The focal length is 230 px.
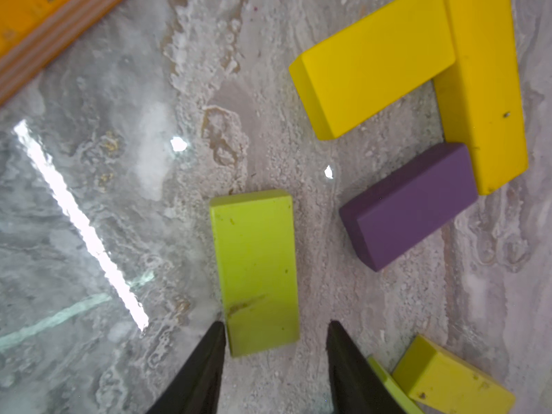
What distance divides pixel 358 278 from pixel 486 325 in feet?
0.358

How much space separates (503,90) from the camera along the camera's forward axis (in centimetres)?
10.1

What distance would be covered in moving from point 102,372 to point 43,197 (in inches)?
2.77

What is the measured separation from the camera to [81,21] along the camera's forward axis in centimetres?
6.9

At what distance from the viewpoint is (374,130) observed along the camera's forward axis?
106 mm

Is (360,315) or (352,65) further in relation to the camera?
(360,315)

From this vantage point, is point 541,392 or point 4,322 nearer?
point 4,322

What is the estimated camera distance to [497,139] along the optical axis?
0.348ft

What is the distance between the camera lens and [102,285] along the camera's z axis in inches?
3.56

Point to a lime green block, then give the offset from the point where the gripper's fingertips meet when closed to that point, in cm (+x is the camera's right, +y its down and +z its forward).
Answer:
[255,273], offset (-0.7, -2.6, -0.8)

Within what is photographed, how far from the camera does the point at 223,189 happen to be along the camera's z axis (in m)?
0.095

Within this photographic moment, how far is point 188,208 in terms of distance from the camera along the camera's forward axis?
0.304ft

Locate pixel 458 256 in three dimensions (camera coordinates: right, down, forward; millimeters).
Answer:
(106, 26, 137)

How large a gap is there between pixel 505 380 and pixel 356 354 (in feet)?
0.623

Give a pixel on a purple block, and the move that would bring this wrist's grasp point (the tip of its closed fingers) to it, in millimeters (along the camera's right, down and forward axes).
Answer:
(408,204), offset (57, -50, 5)

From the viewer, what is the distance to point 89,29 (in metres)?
0.073

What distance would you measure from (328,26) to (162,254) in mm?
108

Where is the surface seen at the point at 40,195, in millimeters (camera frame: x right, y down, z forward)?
(-81, -4, 79)

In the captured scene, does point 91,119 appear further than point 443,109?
No
